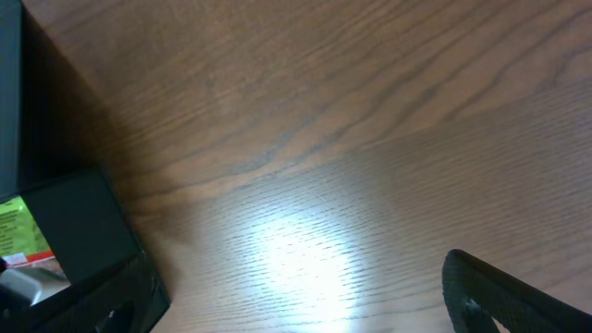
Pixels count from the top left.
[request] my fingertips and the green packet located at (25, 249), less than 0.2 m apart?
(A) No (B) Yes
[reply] A
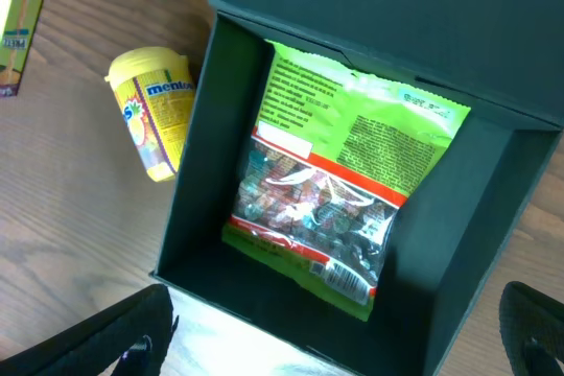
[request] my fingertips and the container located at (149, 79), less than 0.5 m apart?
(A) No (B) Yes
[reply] B
